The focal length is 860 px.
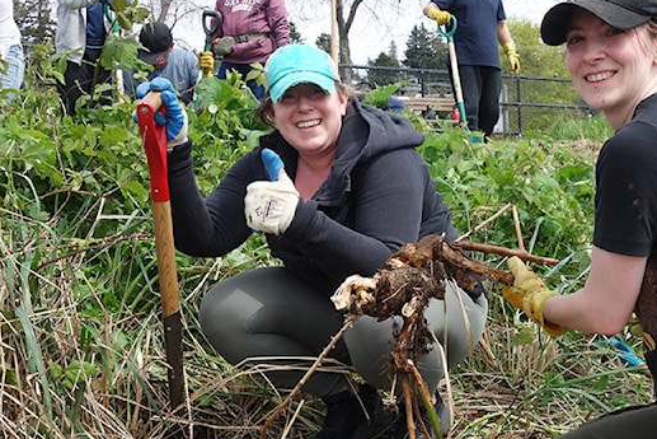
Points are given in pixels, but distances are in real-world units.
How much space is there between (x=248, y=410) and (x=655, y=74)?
4.64 feet

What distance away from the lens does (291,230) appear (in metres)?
1.92

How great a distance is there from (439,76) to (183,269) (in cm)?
1313

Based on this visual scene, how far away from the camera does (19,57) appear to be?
11.5 ft

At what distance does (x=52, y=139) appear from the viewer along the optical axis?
2735mm

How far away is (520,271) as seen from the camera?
1.61 meters

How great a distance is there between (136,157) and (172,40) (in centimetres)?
210

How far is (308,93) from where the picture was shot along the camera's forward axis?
84.8 inches

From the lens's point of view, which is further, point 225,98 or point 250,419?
point 225,98

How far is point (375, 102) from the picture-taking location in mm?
3696

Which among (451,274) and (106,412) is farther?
(106,412)

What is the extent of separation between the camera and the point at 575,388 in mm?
2528

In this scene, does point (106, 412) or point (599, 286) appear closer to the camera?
point (599, 286)

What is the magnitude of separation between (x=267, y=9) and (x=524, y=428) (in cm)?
389

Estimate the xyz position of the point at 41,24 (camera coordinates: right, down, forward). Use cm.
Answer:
(-212, -144, 663)

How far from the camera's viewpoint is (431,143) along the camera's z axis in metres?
3.63

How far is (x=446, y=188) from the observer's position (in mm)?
3250

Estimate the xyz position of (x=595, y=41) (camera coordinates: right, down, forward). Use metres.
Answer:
(0.46, -0.31, 1.46)

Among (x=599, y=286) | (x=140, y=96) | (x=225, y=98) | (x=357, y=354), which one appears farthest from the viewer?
(x=225, y=98)

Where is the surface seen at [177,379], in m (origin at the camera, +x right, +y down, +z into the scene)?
(-0.38, 0.41, 2.21)

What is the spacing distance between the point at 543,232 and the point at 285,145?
47.7 inches

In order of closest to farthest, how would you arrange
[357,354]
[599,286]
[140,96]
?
1. [599,286]
2. [357,354]
3. [140,96]

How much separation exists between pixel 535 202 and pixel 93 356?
1706mm
